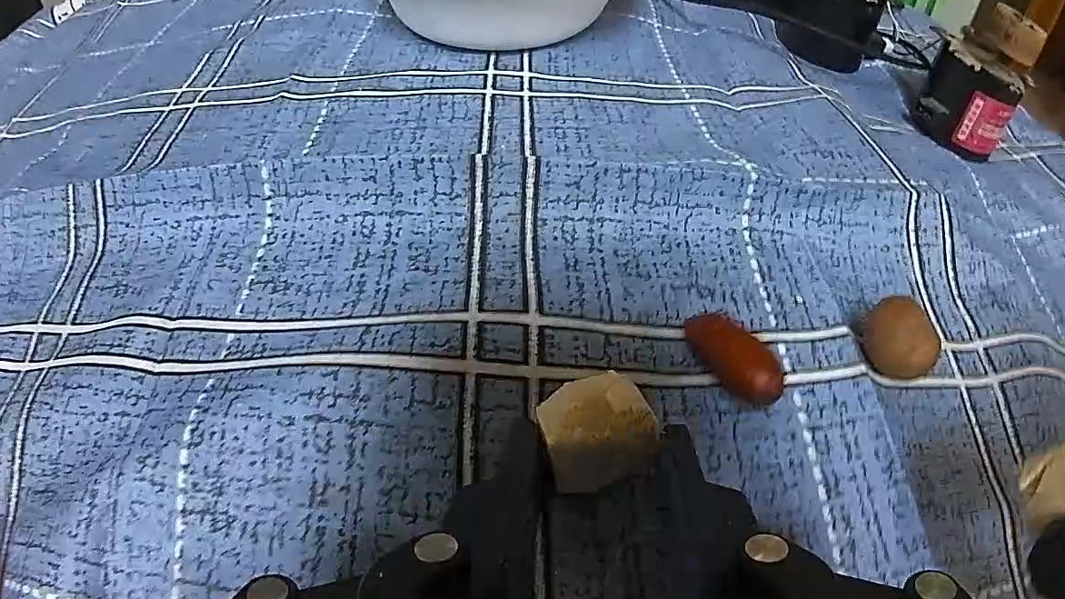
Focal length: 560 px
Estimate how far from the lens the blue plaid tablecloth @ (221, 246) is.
14.9 centimeters
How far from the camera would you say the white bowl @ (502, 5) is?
21.2 centimeters
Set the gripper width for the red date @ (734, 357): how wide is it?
1.5 centimeters
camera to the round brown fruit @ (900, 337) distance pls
14.2 centimeters
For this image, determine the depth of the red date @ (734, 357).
13.9 centimeters
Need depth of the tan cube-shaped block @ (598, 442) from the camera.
11.3 centimeters
